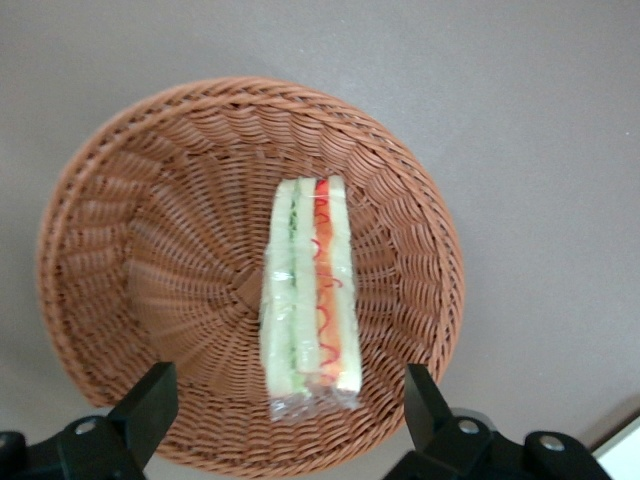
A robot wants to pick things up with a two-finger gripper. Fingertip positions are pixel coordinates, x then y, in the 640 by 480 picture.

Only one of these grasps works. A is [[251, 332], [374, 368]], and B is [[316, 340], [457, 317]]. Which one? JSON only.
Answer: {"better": "A", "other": "finger_hits_object"}

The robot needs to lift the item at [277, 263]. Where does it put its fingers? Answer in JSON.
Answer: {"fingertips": [[248, 343], [374, 354]]}

